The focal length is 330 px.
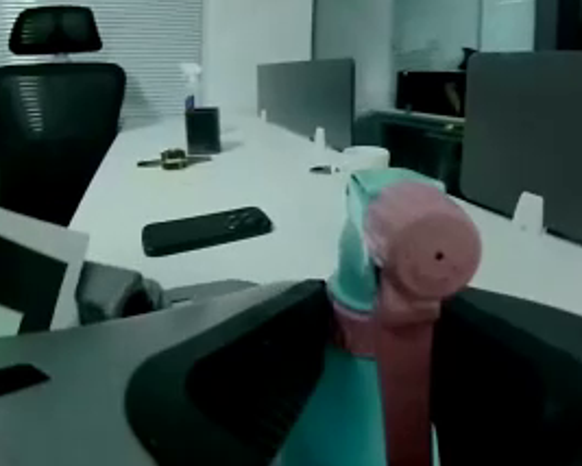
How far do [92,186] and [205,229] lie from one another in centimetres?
35.9

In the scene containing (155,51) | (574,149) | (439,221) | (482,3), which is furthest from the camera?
(155,51)

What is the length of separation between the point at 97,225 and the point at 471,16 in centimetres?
125.5

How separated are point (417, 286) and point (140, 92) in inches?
65.99

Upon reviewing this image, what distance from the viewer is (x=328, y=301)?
0.111 meters

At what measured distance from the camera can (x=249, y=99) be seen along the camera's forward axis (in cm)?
161.5

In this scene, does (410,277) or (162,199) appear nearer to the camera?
(410,277)

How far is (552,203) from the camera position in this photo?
35.1 cm

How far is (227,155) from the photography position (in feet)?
2.858

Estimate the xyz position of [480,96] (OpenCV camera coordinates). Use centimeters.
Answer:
(27.5, -18.8, 39.8)

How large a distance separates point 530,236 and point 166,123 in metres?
1.416

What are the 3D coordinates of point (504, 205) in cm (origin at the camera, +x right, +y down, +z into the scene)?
(30.9, -2.4, 42.4)

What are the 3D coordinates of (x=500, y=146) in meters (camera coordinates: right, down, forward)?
(0.296, -0.108, 0.397)

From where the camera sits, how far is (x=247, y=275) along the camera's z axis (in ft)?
1.268

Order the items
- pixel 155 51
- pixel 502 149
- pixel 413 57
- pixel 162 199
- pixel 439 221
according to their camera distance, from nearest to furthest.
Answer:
pixel 439 221
pixel 502 149
pixel 162 199
pixel 413 57
pixel 155 51

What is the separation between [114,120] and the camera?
1.151m

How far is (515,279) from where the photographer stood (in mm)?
321

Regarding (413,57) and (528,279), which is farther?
(413,57)

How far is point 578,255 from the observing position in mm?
325

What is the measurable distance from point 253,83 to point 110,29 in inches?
29.07

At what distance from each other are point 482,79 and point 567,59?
13.4cm

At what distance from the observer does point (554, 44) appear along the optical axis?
50.8 cm

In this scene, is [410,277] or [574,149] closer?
[410,277]
